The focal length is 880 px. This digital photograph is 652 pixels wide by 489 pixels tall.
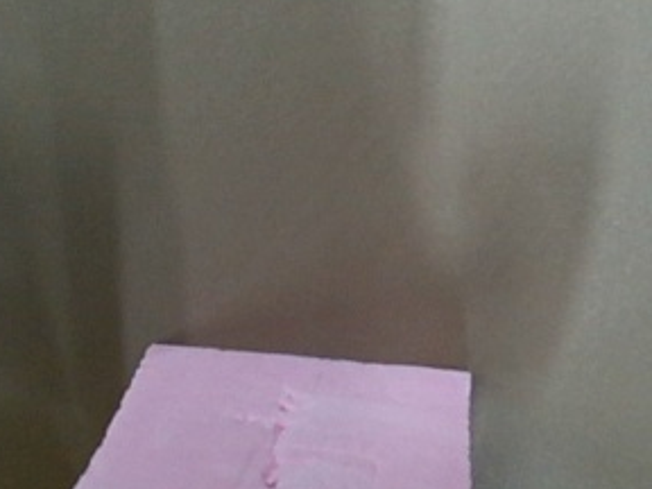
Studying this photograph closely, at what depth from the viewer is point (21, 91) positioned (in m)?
0.16

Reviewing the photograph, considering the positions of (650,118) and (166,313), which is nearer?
(650,118)

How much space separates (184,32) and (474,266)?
0.219 feet

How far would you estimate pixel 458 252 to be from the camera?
16.2 cm

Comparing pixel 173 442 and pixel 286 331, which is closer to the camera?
pixel 173 442

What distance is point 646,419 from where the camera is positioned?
0.560 feet

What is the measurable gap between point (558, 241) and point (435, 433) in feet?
0.14

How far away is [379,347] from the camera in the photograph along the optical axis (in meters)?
0.17

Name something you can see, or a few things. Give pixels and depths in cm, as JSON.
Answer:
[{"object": "pink block", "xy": [275, 485], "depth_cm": 13.0}]

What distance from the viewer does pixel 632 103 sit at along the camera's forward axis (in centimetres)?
15.0

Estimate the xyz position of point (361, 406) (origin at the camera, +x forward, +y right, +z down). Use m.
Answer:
(0.153, 0.006, 0.028)

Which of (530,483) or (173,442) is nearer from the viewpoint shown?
(173,442)

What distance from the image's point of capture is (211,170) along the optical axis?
0.528ft

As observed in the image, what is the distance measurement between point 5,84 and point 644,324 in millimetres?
126

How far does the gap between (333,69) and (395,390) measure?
59 mm

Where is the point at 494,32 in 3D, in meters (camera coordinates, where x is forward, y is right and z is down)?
(0.148, 0.029, -0.036)

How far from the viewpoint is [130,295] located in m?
0.17

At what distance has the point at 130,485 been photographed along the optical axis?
128 millimetres
